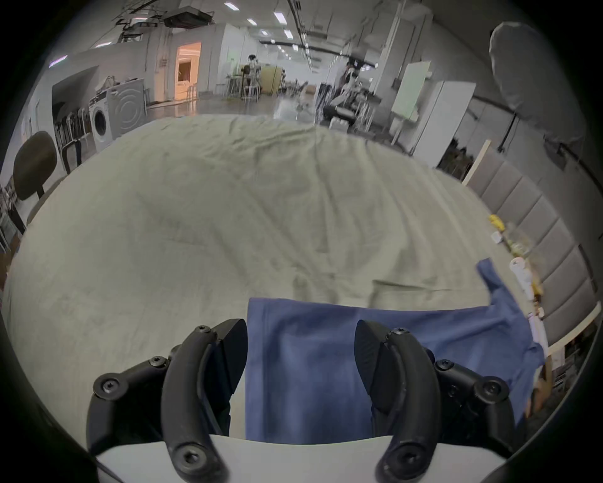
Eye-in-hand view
What's the camera depth reading for the surface at 273,207 in cm?
24.5
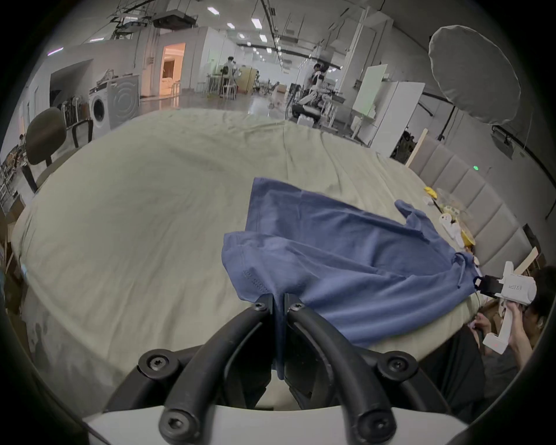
What's the camera depth reading for the surface at 365,115 in cm?
290.8
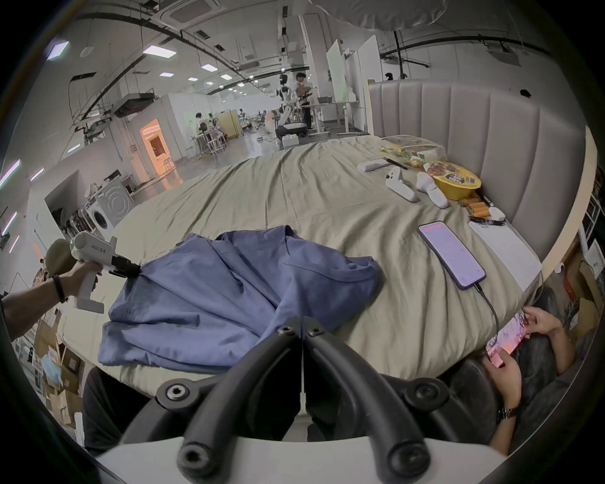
What's the camera depth reading for the surface at 250,146 in cm?
423.0
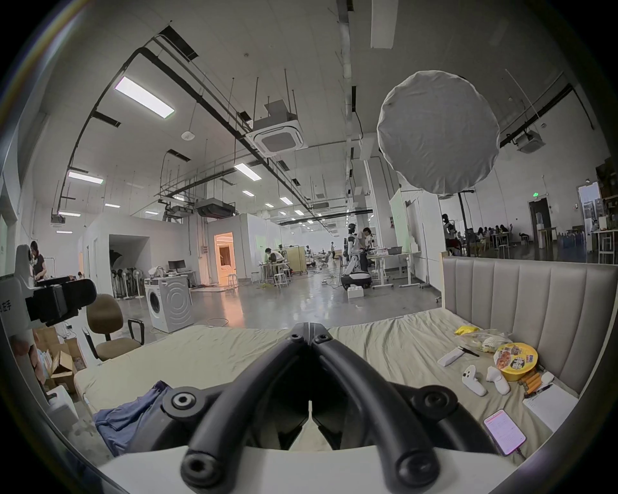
What's the camera depth reading for the surface at 229,233 in cm?
740.5
